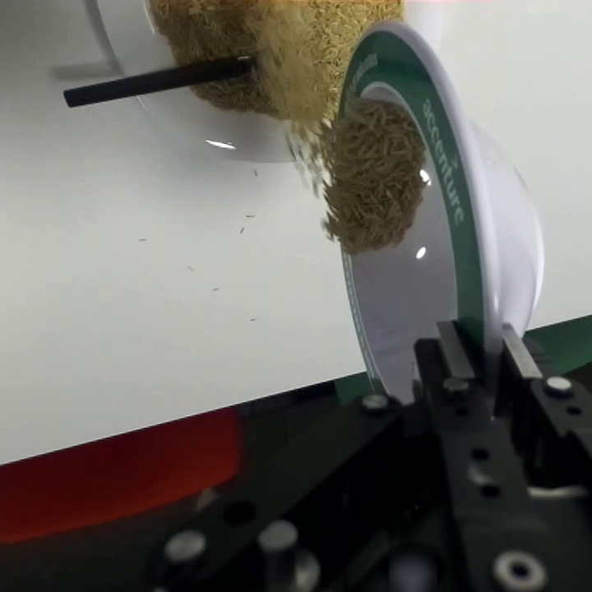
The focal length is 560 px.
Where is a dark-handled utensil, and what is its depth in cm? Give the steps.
Position in the image: (223, 68)
Edges: (64, 98), (255, 63)
Size in the image = √((255 − 64)² + (98 − 63)²) = 194 px
Actual size ≈ 12.6 cm
Distance from the camera = focal length × actual size / size in the image = 560 × 12.6 / 194 = 36.4 cm
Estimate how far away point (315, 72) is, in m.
0.413
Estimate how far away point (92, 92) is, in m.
0.365
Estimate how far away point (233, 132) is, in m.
0.431
